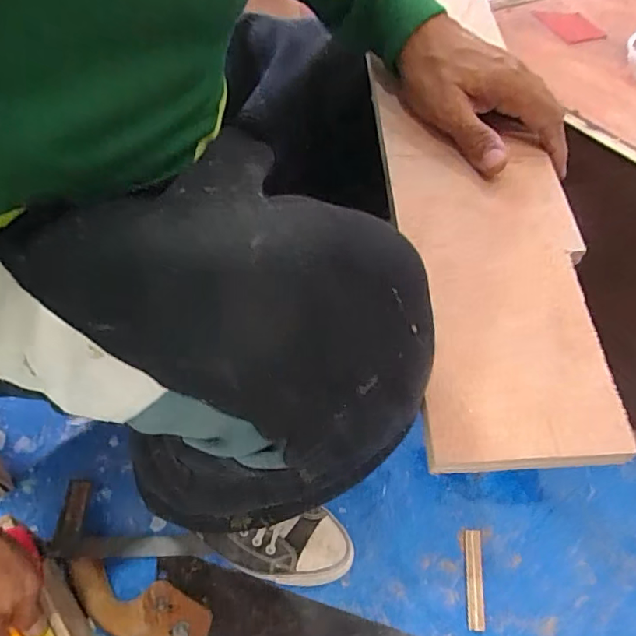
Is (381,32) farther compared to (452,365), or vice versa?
(381,32)

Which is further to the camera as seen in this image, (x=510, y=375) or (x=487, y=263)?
(x=487, y=263)

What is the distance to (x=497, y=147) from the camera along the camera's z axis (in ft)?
1.294

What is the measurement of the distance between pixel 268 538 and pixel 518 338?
1.299ft

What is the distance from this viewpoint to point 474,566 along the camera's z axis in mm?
571

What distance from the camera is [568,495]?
0.635 meters

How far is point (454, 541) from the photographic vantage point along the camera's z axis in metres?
0.595

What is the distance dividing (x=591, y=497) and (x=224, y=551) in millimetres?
488

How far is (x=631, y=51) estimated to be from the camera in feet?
2.303

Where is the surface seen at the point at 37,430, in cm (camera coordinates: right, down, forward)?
(-36.9, 15.6, 69.9)

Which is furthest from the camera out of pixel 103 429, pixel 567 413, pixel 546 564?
pixel 103 429

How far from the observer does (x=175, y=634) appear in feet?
1.685

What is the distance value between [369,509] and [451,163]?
422mm

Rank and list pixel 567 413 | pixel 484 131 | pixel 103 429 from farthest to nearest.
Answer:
pixel 103 429
pixel 484 131
pixel 567 413

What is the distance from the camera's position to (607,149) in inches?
23.36

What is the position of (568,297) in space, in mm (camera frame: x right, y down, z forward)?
(173, -12, 337)

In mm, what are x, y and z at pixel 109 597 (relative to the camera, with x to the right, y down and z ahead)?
(-225, 306, 534)

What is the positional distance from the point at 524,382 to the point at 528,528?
0.424 meters

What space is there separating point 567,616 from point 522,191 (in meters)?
0.493

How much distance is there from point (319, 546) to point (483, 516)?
223 mm

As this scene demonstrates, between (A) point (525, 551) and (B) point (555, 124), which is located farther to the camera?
(A) point (525, 551)

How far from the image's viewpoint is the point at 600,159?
1.963 feet

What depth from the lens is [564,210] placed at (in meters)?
0.379
